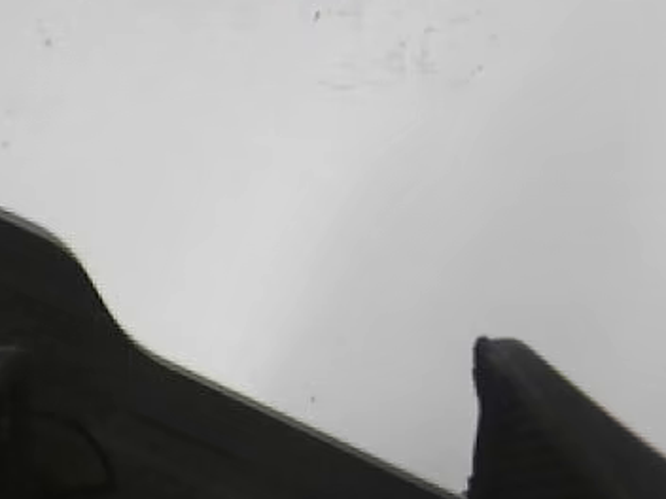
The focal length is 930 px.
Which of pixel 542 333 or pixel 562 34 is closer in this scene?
pixel 542 333

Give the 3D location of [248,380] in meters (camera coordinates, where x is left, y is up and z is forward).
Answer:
(0.029, -0.045, 0.317)

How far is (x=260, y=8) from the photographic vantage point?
1.196 feet

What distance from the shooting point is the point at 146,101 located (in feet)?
1.143

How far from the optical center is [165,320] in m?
0.322

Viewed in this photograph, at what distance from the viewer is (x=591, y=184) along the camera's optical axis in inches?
13.72

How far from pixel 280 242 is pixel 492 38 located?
11.8cm

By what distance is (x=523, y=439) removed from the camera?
0.101 meters

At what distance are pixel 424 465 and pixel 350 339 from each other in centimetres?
4.8

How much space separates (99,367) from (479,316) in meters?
0.802

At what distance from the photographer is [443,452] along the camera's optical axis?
1.031 ft

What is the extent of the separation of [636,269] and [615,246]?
0.034 ft

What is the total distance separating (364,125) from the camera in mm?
351

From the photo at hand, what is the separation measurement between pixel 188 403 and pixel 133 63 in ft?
2.455

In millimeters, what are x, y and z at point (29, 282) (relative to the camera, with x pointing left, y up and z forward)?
(359, -39, 1077)

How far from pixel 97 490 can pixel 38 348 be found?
17.6 centimetres

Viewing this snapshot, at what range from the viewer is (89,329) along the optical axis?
3.504 feet

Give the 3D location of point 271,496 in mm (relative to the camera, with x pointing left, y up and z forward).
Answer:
(68, -272, 1029)

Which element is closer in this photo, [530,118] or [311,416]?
[311,416]

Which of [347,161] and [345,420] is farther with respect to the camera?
[347,161]

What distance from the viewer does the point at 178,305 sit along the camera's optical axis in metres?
0.324
